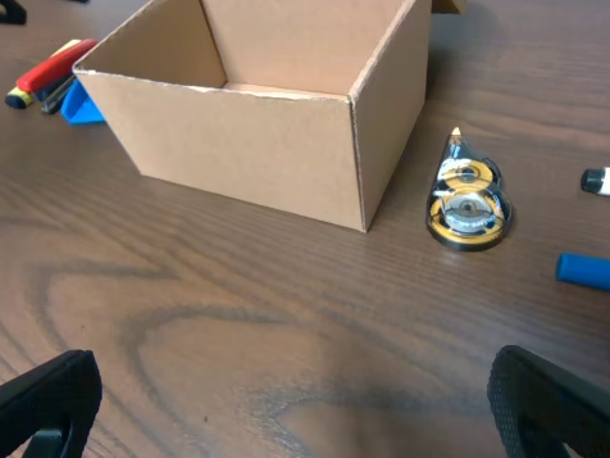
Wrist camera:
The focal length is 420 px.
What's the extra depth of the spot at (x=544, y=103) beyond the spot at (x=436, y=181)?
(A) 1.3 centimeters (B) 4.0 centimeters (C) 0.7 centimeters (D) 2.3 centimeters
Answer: B
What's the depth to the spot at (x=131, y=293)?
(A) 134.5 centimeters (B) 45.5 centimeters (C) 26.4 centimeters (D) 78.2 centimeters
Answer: C
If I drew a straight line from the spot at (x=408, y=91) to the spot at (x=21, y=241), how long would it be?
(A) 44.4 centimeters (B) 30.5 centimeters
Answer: B
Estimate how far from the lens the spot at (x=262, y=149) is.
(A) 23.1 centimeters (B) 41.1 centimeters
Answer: A
